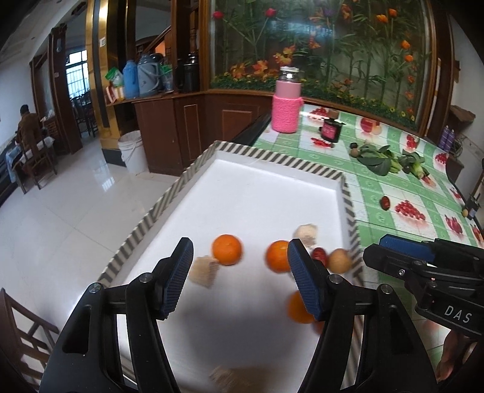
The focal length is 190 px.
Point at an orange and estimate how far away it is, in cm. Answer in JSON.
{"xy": [226, 247], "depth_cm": 16.9}
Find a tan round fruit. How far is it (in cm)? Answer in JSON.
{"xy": [338, 259], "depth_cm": 16.6}
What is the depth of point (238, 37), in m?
0.978
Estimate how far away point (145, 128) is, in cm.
136.6
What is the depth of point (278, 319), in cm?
13.9
